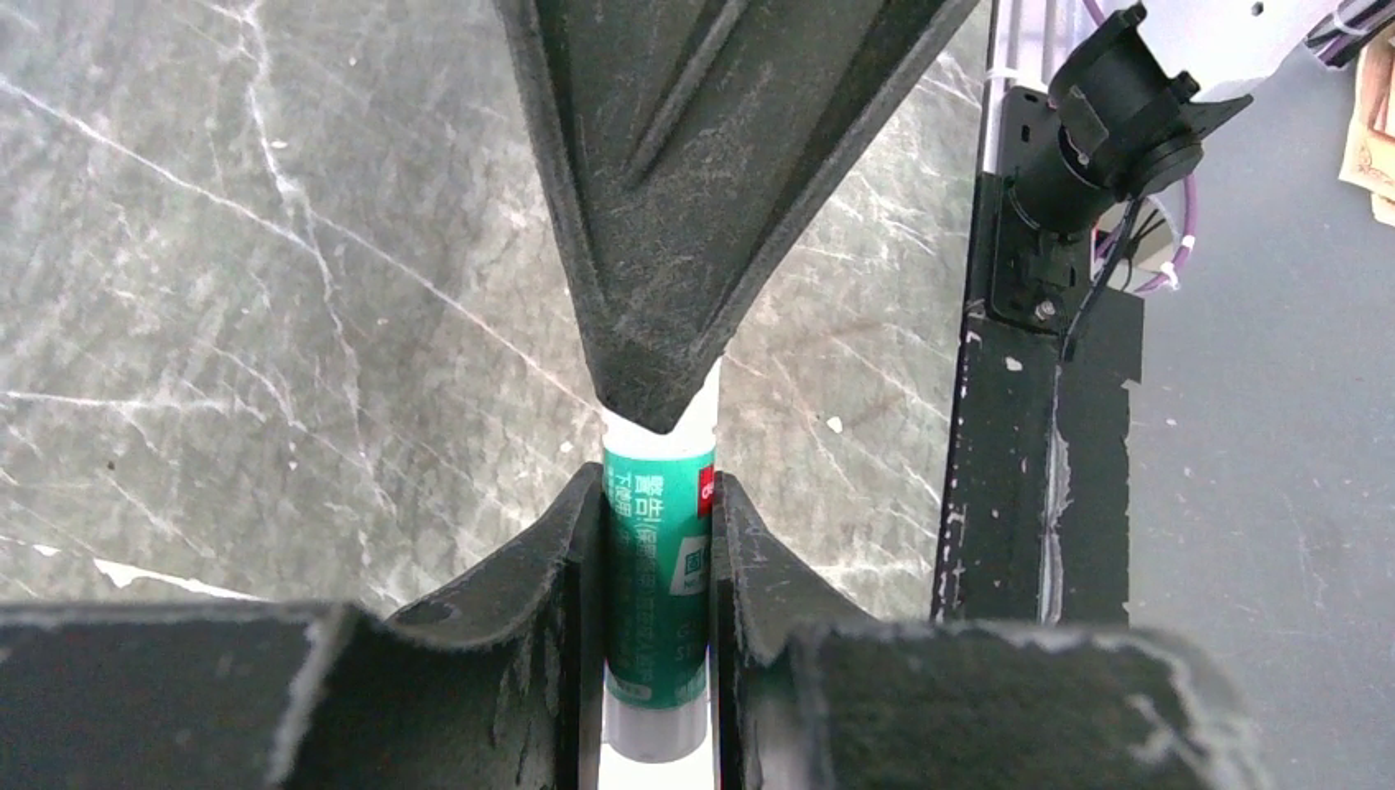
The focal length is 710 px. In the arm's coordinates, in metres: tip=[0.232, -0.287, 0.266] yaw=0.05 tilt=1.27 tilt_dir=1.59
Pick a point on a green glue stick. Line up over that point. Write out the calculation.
Green glue stick: at (658, 578)
Spot straight below the gripper: (666, 482)
Error right in the image: about -0.004 m
Error up in the image: about -0.027 m
Image right, in the arm's axes = (cos(yaw), sin(yaw)) = (cos(0.05), sin(0.05)) = (0.999, 0.050)
Image up, in the arm's axes = (-sin(yaw), cos(yaw)) = (-0.050, 0.999)
Move = error right * image right + error up * image up = -0.004 * (0.999, 0.050) + (-0.027) * (-0.050, 0.999) = (-0.003, -0.027) m
Target = tip + move = (0.232, -0.287) + (-0.003, -0.027) = (0.229, -0.314) m
Distance to move = sqrt((-0.003)^2 + (-0.027)^2) = 0.027 m
Lined up to begin with (within 0.02 m)? 0.027 >= 0.02, so no
